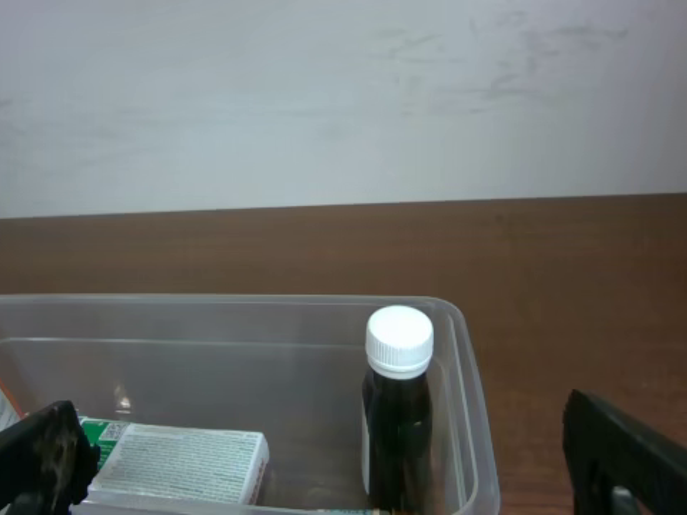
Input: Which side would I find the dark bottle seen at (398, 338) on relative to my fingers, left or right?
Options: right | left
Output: right
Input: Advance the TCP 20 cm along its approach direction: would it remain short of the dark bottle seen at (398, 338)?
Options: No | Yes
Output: No
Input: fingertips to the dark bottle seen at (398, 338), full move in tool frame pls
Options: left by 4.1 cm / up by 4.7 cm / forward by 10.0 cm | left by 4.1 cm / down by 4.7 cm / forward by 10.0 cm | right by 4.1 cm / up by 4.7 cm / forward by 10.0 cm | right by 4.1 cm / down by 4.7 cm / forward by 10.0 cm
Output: right by 4.1 cm / down by 4.7 cm / forward by 10.0 cm
